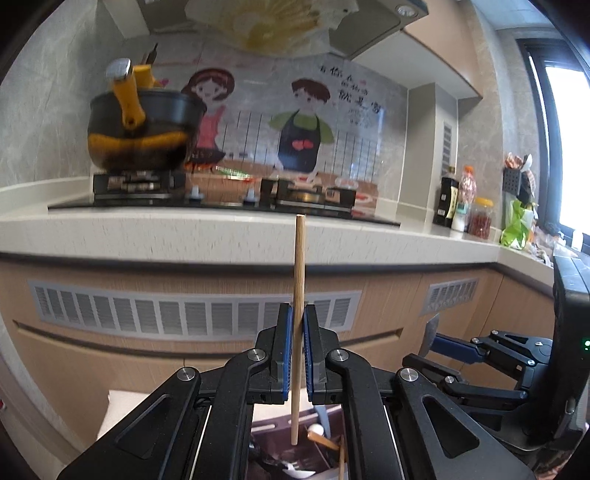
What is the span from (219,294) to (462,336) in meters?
0.811

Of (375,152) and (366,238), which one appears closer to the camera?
(366,238)

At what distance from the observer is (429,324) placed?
0.489 feet

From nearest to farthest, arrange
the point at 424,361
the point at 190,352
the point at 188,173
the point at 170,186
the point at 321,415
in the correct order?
the point at 424,361, the point at 321,415, the point at 190,352, the point at 170,186, the point at 188,173

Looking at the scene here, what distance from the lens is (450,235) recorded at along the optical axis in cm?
45.8

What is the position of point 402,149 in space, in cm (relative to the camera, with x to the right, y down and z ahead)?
(52.1, -48.8, 94.5)

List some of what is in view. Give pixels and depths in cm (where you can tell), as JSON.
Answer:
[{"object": "caddy", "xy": [269, 430], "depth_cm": 20.5}, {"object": "wooden chopstick", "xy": [298, 281]}]

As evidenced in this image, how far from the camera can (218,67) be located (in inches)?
23.83

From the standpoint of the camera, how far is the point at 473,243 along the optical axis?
1.347 ft

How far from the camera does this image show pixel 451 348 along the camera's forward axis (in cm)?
14.9

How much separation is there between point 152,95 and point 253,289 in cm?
39.7

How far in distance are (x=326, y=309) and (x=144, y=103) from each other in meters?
0.487

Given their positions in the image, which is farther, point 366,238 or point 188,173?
point 188,173

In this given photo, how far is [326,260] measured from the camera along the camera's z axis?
0.293 metres

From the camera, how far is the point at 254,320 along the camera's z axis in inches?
12.33

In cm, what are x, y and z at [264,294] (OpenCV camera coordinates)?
(-4.3, 6.2, 30.6)

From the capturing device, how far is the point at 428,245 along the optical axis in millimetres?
353

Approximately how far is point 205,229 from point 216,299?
103mm
